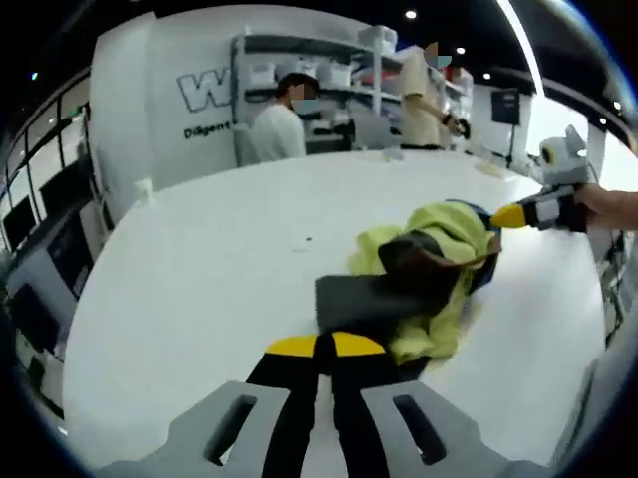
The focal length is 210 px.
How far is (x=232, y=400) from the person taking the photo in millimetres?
50

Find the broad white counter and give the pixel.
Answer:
(198,269)
